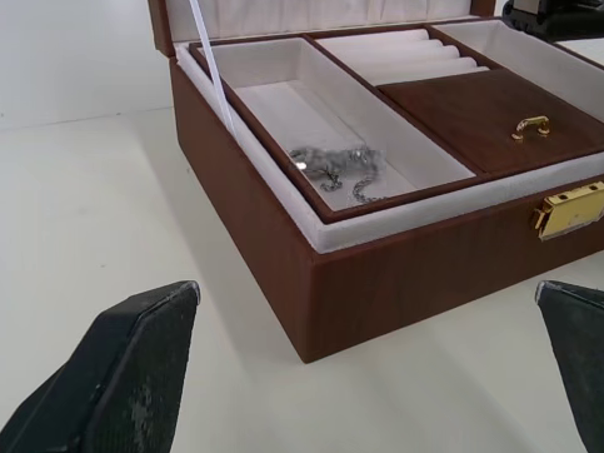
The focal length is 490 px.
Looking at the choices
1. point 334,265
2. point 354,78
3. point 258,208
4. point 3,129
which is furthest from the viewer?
point 3,129

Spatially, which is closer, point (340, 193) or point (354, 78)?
point (340, 193)

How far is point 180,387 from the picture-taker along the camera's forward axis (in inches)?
3.58

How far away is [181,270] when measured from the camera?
0.695 feet

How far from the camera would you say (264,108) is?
0.267 metres

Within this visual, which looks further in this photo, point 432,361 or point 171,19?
point 171,19

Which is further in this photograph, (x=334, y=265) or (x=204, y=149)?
(x=204, y=149)

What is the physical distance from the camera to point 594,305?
0.078 meters

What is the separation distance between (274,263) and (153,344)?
10.3 cm

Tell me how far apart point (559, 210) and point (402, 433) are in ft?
0.332

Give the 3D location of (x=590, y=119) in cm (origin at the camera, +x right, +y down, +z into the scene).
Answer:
(12.7, -4.7, 21.1)

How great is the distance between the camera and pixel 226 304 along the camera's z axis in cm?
19.8

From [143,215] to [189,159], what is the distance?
0.157ft

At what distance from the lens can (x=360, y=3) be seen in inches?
12.36

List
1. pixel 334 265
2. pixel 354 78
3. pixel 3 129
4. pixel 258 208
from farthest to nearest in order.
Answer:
pixel 3 129, pixel 354 78, pixel 258 208, pixel 334 265

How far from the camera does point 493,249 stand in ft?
0.607

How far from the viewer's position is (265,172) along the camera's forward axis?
172 millimetres

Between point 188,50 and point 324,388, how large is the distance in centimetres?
18.0

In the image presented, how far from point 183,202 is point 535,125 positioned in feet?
0.549

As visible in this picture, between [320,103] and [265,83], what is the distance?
40 millimetres

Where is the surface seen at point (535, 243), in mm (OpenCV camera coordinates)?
(97, 7, 198)

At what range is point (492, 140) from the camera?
191 mm

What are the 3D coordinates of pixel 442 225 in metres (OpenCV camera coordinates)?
(0.047, 0.000, 0.163)
